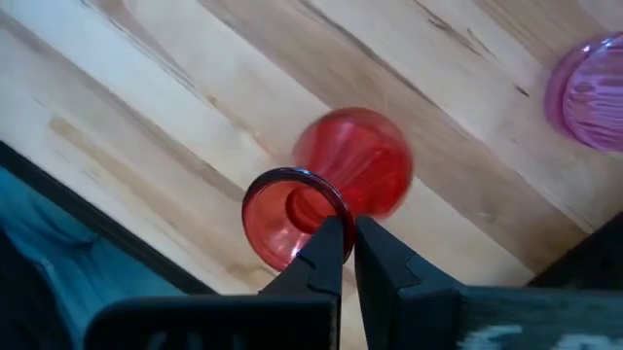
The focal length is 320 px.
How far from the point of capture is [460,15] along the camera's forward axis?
0.184 meters

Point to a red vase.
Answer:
(359, 168)

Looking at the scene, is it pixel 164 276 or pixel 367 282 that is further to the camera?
pixel 164 276

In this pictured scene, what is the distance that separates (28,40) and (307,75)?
20.1 cm

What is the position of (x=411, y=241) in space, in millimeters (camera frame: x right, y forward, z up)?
(69, 233, -49)

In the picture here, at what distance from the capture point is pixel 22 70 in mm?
229

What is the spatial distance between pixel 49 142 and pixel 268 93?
0.602 feet

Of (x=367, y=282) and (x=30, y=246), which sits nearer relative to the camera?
(x=367, y=282)

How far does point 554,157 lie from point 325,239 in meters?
0.194

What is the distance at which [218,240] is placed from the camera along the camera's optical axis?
0.835ft

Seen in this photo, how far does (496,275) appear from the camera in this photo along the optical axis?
0.765 ft

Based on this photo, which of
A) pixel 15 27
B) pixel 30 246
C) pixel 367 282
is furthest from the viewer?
pixel 30 246

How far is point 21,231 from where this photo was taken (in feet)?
1.290

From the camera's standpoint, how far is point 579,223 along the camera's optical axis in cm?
21.3

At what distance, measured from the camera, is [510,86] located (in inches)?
7.57

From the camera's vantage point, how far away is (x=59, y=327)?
432 mm

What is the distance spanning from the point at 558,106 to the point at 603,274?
0.359ft

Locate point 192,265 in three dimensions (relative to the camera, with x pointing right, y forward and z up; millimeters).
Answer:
(-106, 266, -77)
